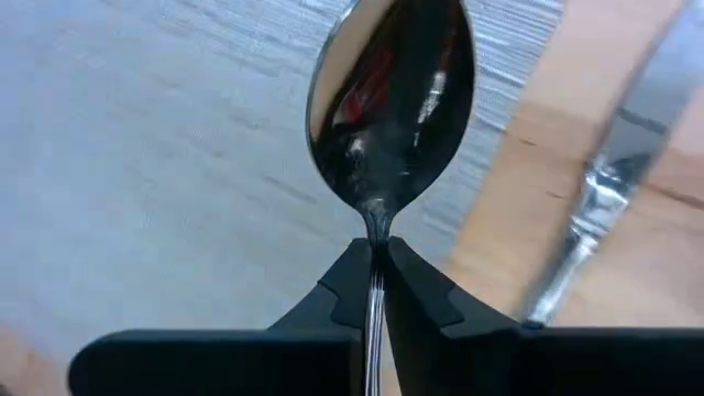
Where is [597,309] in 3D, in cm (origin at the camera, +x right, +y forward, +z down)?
(10.6, 15.2, 4.7)

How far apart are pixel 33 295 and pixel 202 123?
0.179 metres

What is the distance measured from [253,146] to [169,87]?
61 millimetres

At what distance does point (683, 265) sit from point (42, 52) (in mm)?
353

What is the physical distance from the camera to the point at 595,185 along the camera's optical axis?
147mm

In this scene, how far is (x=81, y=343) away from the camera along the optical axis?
9.17 inches

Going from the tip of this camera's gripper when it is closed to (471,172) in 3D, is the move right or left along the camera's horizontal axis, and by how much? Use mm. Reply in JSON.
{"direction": "right", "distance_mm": 43}

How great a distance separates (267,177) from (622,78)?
163mm

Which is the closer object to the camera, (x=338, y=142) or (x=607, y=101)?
(x=338, y=142)

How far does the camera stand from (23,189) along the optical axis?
9.16 inches

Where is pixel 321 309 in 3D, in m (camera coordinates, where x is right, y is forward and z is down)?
(-0.005, 0.064, 0.020)

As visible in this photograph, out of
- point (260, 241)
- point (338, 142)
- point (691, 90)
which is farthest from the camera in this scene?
point (260, 241)

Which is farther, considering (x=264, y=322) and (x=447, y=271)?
(x=264, y=322)

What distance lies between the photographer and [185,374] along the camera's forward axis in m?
0.036

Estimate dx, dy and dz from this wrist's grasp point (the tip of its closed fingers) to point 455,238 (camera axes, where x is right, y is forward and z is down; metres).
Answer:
(0.038, 0.055, -0.001)

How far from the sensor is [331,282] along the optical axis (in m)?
0.076

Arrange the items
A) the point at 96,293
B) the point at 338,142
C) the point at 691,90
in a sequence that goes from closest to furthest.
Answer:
the point at 338,142, the point at 691,90, the point at 96,293

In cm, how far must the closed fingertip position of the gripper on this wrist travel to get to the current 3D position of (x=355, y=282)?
3.5

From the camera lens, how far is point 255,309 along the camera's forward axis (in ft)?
0.640

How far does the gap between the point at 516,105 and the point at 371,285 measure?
11.6 cm

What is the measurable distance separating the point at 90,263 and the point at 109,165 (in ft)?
0.214

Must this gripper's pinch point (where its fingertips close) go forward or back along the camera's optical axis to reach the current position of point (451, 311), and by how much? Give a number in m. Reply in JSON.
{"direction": "back", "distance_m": 0.046}

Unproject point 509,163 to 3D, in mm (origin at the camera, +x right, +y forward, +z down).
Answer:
(69, 155, -16)

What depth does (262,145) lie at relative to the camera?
185mm

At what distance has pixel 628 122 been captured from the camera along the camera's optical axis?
0.142 m

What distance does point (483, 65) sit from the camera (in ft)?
0.505
